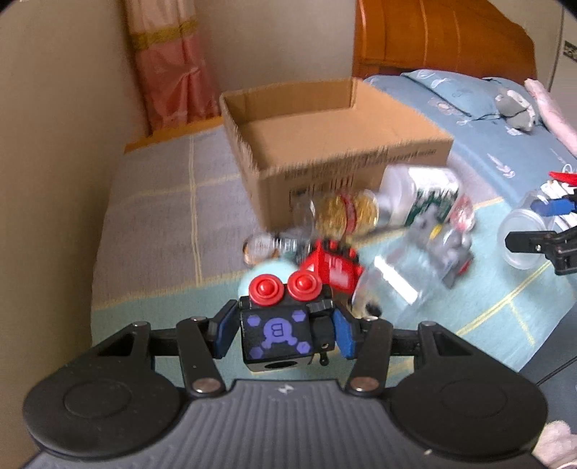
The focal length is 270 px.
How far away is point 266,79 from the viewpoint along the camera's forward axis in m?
1.091

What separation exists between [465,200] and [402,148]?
0.106m

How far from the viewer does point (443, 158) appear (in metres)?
0.285

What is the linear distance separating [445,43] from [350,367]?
1541mm

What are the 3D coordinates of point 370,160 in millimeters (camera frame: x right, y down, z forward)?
(84, -81, 248)

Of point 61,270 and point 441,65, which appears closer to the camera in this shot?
point 61,270

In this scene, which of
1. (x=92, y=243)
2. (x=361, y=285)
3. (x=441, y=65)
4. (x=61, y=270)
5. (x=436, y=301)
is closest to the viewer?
(x=361, y=285)

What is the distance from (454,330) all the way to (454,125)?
0.813 m

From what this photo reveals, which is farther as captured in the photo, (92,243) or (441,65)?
(441,65)

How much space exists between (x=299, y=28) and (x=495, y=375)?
133.8 cm

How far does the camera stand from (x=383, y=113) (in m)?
0.382

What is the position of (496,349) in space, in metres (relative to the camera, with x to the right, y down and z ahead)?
(0.201, 0.102, 0.180)

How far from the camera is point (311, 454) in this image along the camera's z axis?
0.123ft

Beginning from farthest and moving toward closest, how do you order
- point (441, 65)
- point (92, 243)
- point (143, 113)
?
point (441, 65), point (143, 113), point (92, 243)

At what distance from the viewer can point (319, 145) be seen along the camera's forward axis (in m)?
0.360

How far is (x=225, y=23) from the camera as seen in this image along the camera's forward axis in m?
0.835

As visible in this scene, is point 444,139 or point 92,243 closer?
point 444,139

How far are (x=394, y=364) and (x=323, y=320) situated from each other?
4.14 inches

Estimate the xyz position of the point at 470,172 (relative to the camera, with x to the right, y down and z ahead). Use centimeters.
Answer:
(30.1, -11.3, 35.2)

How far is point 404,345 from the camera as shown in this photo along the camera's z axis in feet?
0.303

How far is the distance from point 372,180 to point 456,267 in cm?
12.5

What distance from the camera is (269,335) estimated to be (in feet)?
0.402

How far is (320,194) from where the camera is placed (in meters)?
0.257
